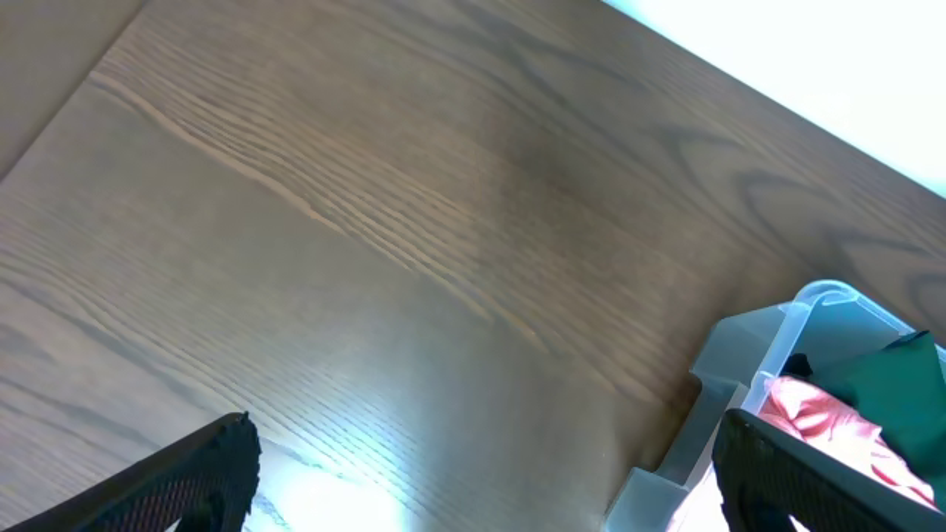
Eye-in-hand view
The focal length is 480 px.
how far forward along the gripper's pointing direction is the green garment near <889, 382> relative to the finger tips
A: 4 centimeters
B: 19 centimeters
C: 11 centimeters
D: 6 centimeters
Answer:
B
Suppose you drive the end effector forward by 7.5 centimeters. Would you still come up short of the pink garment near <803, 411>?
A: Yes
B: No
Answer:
A
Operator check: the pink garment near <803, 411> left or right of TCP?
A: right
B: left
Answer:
A
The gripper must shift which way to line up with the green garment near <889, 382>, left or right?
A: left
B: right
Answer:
B
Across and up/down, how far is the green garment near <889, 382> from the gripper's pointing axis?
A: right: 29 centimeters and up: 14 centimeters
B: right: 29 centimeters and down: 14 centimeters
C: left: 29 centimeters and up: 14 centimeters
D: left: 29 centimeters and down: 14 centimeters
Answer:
B
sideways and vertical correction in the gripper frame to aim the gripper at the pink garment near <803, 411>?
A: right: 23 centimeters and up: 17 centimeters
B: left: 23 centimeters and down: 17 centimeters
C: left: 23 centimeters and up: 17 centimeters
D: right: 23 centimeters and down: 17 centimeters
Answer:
D
